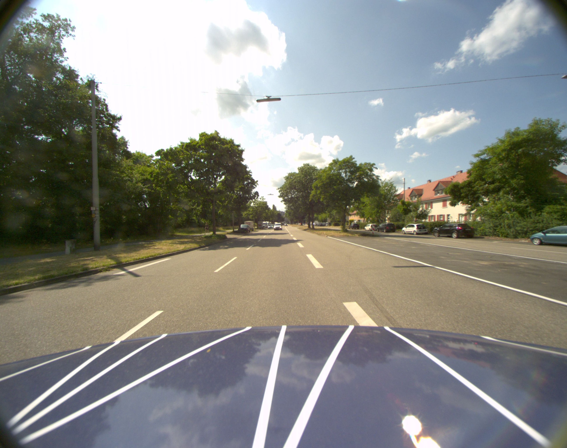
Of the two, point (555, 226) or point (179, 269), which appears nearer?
point (179, 269)

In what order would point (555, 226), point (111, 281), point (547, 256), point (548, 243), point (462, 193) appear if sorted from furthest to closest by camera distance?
point (462, 193)
point (555, 226)
point (548, 243)
point (547, 256)
point (111, 281)

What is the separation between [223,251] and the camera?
511 inches

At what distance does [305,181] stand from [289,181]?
3.98 m

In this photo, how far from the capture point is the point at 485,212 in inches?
803

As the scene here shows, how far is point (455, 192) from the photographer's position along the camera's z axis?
23.5 meters

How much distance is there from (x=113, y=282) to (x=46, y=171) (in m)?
12.9

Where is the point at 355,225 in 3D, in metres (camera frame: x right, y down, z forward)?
(18.13, -0.22, 51.25)

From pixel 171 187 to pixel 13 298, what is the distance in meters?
16.7

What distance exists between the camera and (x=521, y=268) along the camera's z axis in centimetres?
662

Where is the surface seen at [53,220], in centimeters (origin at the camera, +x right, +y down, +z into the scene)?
(-1502, -38, 1293)

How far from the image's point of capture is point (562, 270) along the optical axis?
6287 millimetres

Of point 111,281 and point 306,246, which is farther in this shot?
point 306,246

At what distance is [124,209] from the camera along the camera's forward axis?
17.5 metres

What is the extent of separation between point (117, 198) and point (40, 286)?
1286 cm

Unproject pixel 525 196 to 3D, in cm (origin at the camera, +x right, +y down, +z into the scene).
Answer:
(2107, -257, 1738)

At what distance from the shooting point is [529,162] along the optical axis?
17947 mm

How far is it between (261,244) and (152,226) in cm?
1662

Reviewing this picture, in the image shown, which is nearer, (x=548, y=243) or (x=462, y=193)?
(x=548, y=243)

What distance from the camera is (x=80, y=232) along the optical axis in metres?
15.6

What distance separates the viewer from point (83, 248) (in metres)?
13.7

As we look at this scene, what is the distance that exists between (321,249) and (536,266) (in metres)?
8.17

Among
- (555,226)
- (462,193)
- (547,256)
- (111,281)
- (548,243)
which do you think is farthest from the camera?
(462,193)
